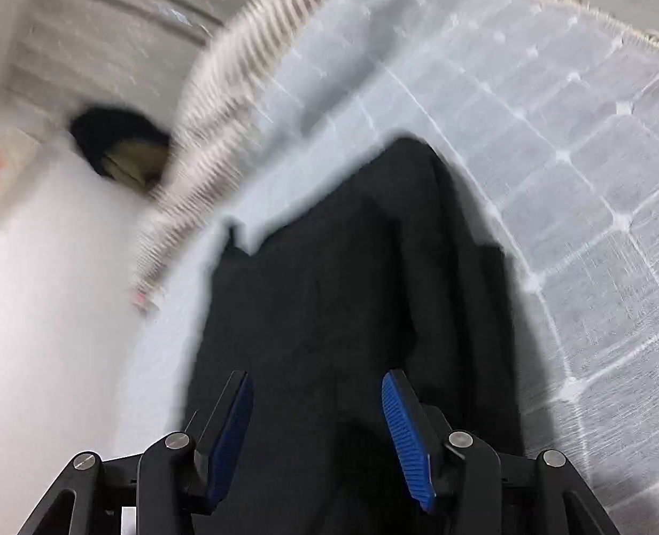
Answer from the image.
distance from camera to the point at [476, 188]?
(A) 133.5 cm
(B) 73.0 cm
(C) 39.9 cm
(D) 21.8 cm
D

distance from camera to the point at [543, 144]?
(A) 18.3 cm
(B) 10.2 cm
A

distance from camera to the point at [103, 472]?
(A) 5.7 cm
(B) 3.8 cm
A

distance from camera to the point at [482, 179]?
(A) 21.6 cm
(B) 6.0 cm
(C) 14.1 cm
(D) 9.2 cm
A

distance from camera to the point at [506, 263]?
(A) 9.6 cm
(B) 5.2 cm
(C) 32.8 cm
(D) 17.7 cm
D

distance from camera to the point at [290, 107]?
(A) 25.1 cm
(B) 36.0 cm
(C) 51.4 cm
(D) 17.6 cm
C

